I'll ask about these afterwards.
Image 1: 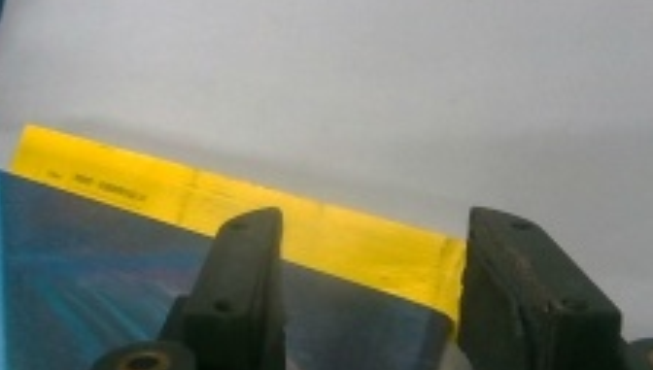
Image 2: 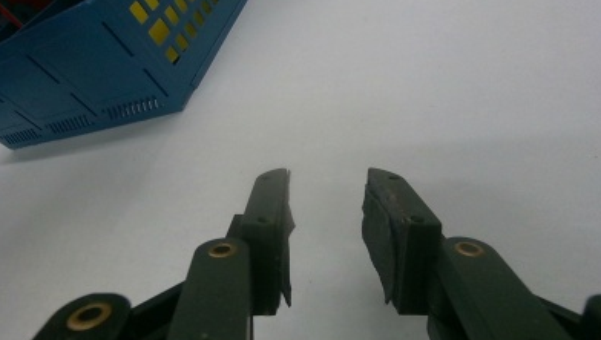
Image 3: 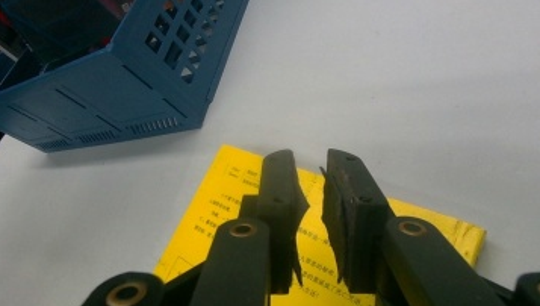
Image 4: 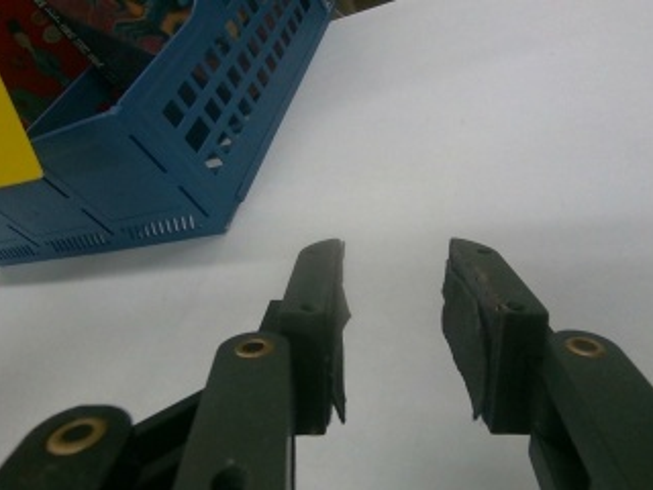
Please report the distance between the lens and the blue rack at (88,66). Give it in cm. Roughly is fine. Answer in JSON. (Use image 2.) {"value_cm": 23}
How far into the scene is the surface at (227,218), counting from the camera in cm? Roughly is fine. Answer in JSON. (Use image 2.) {"value_cm": 17}
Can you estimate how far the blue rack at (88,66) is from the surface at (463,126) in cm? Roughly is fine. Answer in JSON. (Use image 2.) {"value_cm": 24}
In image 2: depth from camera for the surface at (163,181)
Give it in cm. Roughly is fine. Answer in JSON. {"value_cm": 21}
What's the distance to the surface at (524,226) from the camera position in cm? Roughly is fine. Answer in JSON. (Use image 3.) {"value_cm": 13}
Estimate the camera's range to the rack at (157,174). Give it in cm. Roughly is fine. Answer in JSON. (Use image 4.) {"value_cm": 24}
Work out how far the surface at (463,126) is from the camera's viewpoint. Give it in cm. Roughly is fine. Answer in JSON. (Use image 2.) {"value_cm": 15}
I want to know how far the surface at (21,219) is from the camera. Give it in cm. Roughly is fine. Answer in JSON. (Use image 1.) {"value_cm": 15}
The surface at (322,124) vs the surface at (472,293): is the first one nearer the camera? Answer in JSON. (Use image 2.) {"value": false}
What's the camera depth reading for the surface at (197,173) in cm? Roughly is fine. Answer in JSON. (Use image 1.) {"value_cm": 16}
